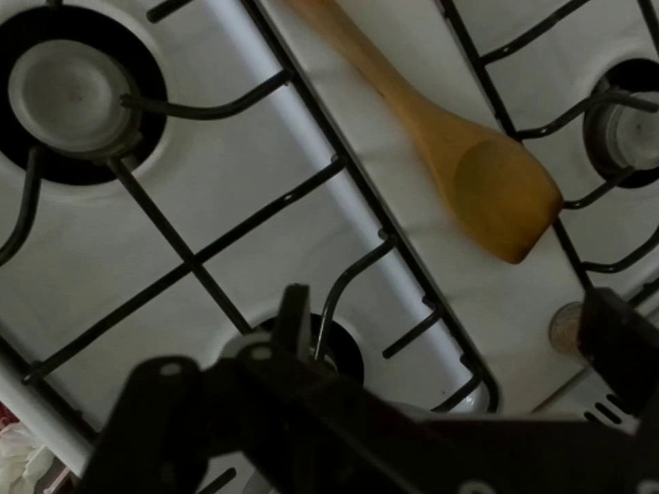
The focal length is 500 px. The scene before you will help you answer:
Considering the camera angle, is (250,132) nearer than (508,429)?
No

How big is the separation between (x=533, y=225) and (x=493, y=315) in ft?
0.23

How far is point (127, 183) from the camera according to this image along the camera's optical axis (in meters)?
0.27

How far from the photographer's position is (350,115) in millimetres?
314

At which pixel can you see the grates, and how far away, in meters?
(193, 263), 0.282 meters

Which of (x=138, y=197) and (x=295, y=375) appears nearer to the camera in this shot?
(x=295, y=375)

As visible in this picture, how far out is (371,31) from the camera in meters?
0.31

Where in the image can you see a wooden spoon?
[499, 198]

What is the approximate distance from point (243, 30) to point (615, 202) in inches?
12.19

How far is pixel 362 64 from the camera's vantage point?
0.986 ft

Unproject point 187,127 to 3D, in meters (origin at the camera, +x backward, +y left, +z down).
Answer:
(-0.313, 0.087, -0.073)

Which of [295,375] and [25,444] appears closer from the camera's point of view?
[295,375]

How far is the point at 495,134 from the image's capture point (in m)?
0.33

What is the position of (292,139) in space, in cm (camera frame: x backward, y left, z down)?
(-32.2, 2.4, -6.9)

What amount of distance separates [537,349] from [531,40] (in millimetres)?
221

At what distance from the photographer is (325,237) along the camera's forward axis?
13.43 inches

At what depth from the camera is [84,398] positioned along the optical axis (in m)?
0.31

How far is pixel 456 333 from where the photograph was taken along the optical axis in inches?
14.09

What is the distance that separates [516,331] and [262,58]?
259mm
